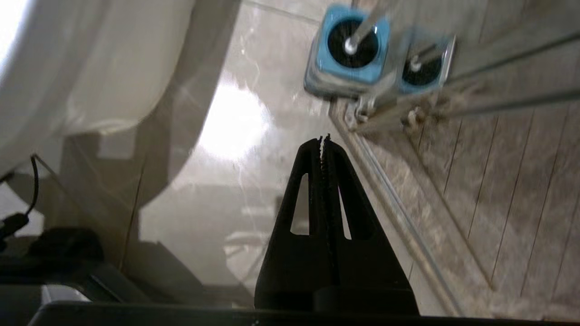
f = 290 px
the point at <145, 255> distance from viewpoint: 58.6 cm.
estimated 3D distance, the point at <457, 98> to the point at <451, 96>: 0.7 cm.
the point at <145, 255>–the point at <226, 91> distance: 36.9 cm.
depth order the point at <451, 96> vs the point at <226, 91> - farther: The point at <226, 91>.
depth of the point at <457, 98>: 28.8 cm.
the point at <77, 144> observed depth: 57.5 cm.
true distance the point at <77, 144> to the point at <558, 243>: 106.3 cm.
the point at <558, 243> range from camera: 66.2 cm.
